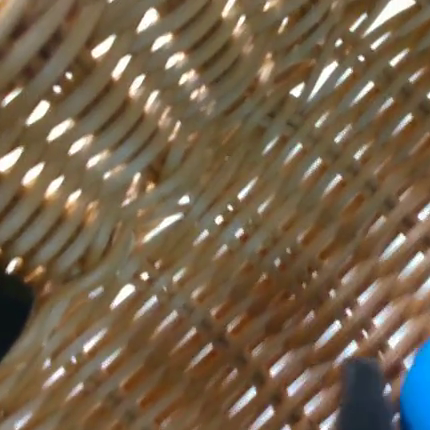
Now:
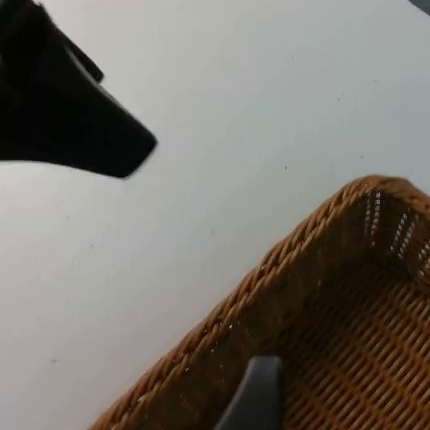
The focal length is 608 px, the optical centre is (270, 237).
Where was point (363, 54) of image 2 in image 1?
out of view
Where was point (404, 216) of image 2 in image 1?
out of view
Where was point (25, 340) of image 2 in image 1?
out of view
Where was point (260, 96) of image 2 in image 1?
out of view
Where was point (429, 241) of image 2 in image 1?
out of view
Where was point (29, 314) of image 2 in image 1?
out of view
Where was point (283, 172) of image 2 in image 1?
out of view
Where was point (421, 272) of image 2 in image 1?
out of view
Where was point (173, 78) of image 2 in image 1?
out of view
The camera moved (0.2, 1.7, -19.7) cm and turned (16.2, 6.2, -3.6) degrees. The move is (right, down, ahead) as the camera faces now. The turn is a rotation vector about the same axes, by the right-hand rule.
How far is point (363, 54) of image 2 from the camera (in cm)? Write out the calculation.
Same point in image 1: out of view, so can't triangulate
Estimated depth ≈ 51.3 cm
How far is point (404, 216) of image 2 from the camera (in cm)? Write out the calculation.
Same point in image 1: out of view, so can't triangulate
Estimated depth ≈ 42.0 cm
